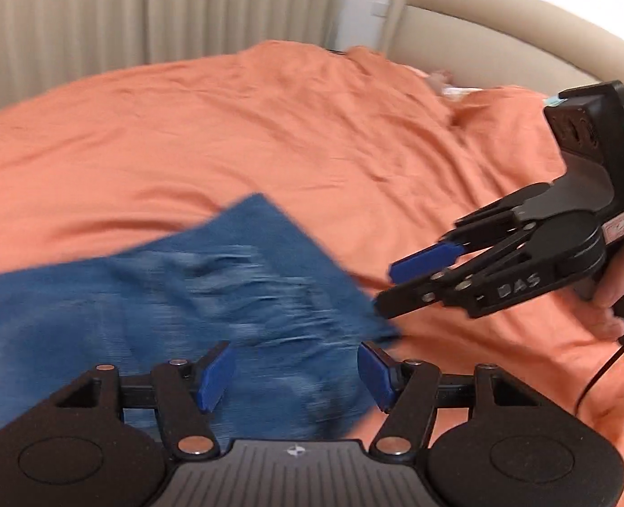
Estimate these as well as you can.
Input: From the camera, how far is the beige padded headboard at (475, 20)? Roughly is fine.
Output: 108 cm
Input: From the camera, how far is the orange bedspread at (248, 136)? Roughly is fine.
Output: 56 cm
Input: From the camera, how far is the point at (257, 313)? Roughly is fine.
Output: 29 cm
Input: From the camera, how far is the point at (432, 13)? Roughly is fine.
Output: 123 cm
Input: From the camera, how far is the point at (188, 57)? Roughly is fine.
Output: 144 cm
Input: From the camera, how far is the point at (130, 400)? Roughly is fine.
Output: 8 cm
